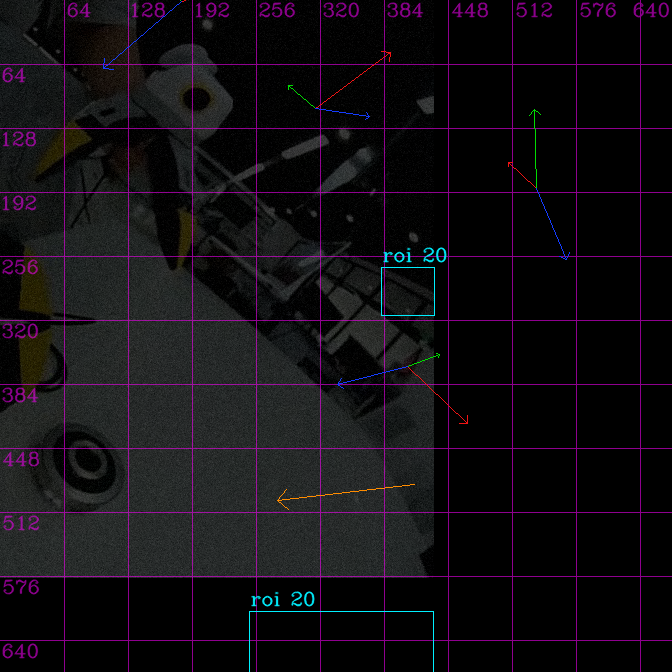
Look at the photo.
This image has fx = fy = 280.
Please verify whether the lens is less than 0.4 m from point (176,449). yep
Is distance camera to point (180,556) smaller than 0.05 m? nope
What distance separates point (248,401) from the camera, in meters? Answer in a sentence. The camera sees point (248,401) at a depth of 0.340 m.
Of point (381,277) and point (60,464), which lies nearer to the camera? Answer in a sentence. Point (381,277) and point (60,464) differ in depth, and the closer of them is point (60,464).
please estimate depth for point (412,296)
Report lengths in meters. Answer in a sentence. The scene depth at point (412,296) is 3.182 m.
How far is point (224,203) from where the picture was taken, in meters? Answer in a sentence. Point (224,203) appears at a camera distance of 3.717 m.
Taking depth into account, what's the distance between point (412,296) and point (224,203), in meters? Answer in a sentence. As the crow flies, point (412,296) to point (224,203) is 2.868 m.
